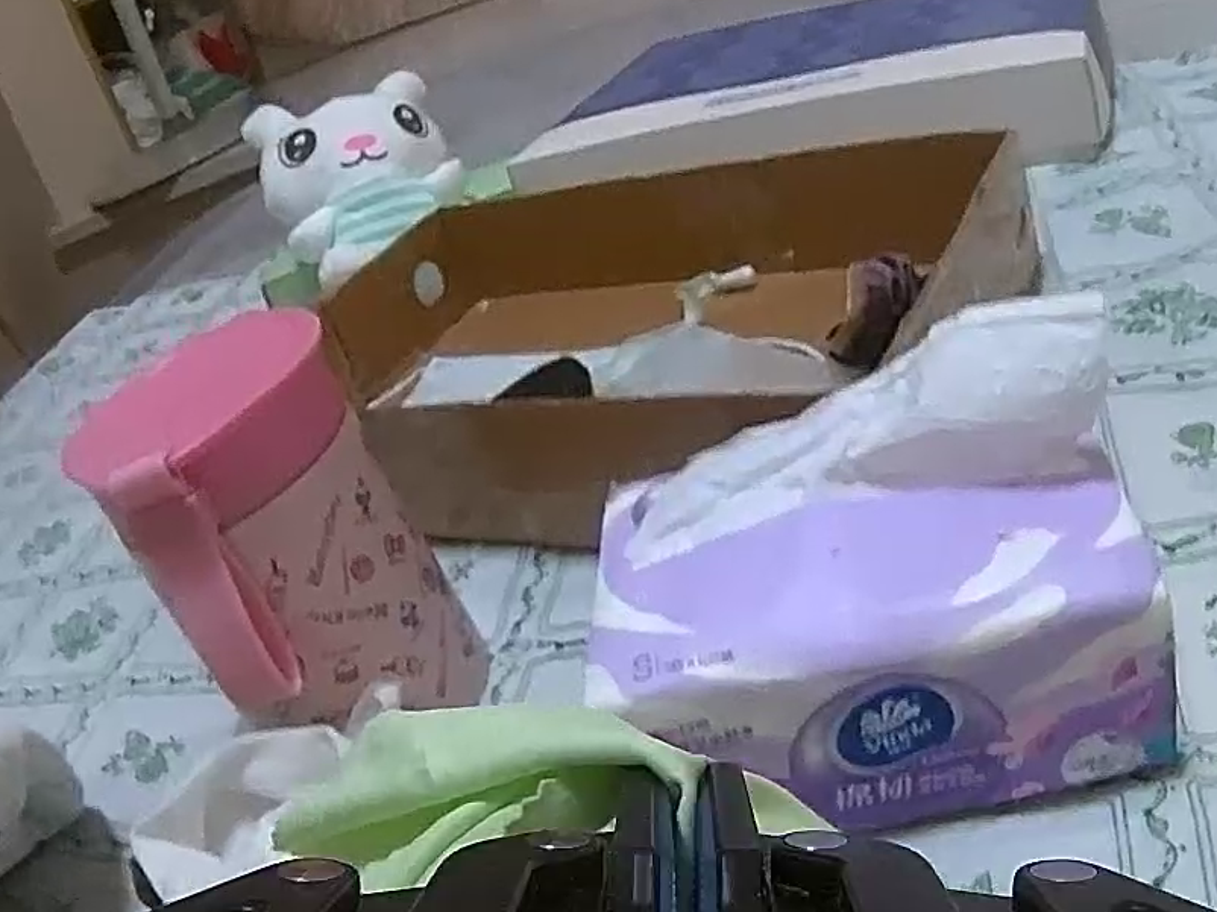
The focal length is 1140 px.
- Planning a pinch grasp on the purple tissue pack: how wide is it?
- Approximately 5.2 in.
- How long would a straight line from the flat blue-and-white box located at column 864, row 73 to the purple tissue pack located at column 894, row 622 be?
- My estimate is 18.1 in.
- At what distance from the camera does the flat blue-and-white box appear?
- It's about 23.8 in away.
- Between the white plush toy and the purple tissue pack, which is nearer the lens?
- The purple tissue pack is the nearer one.
